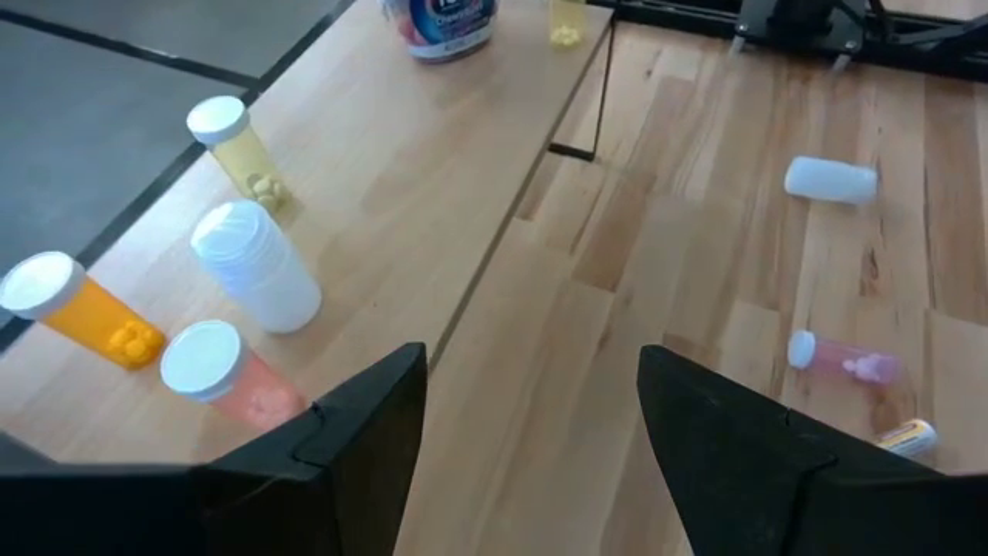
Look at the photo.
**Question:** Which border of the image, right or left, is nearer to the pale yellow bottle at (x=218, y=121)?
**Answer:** left

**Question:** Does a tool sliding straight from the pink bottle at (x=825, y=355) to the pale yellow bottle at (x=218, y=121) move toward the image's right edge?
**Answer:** no

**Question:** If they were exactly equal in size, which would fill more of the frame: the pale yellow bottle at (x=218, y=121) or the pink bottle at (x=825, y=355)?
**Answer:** the pale yellow bottle

